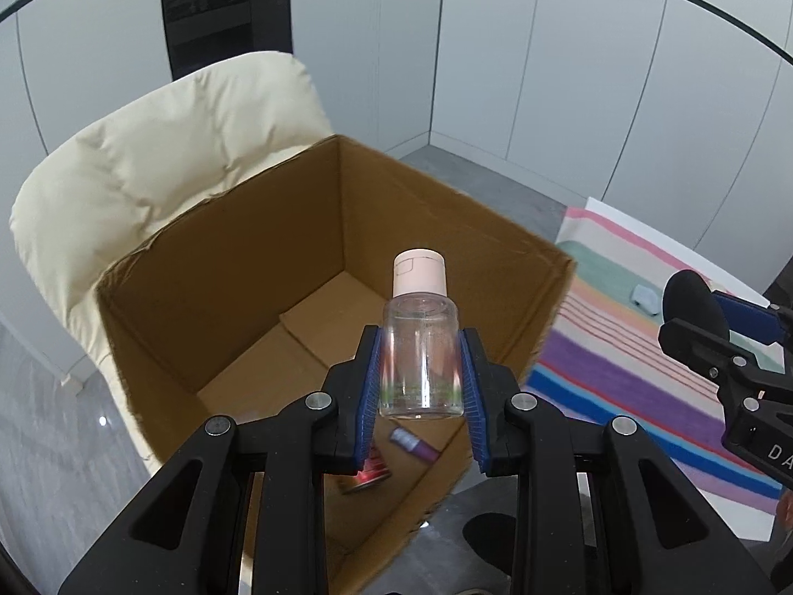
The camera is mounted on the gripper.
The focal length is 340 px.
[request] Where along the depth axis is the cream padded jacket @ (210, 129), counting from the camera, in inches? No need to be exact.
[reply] 15 inches
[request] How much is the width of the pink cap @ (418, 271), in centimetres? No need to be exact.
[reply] 2 centimetres
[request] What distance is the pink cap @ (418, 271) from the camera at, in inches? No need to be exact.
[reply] 5 inches
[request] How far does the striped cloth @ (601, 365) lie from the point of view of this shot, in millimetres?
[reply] 358 millimetres
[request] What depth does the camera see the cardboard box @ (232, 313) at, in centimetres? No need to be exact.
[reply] 33 centimetres
